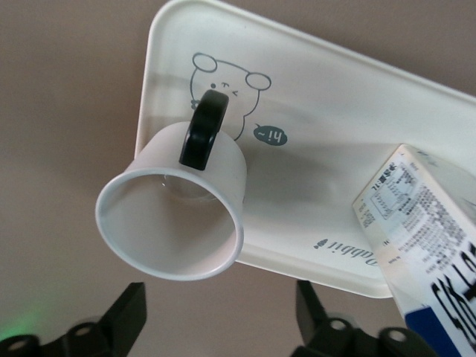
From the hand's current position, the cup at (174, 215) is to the left.
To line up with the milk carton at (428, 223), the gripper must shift right.
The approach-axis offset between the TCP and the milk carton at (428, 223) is 24mm.
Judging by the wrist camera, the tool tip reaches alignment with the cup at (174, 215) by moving up.
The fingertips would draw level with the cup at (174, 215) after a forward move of 88mm.
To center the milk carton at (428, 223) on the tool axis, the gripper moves 132mm to the right and 33mm up.
